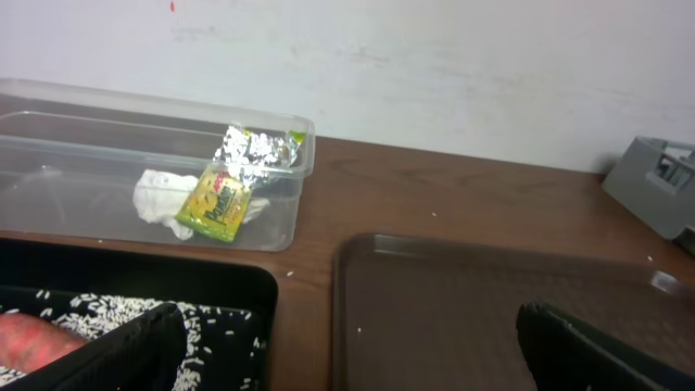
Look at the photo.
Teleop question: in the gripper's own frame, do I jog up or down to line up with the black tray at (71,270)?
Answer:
You'd move down.
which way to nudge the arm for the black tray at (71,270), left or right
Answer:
Should be left.
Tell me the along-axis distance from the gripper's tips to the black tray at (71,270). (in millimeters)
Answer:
140 mm or so.
